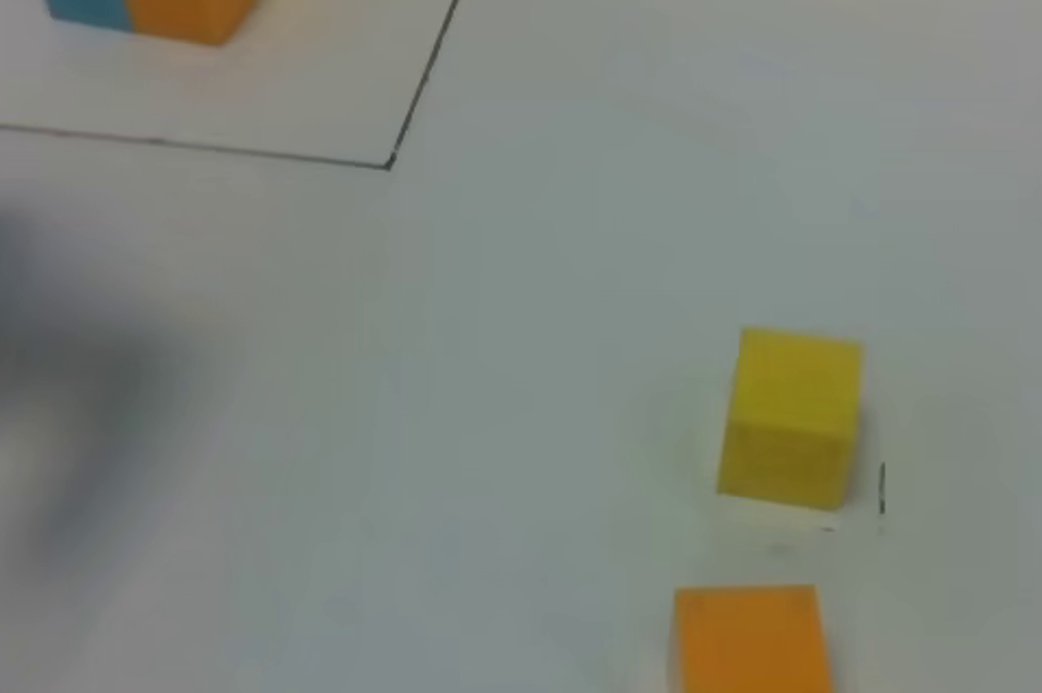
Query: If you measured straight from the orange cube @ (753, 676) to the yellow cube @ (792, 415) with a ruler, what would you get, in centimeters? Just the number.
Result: 9.4
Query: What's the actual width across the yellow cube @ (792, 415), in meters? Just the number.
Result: 0.041
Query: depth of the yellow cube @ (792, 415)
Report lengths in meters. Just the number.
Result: 0.416
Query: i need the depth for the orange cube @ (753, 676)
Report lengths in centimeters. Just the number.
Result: 36.0
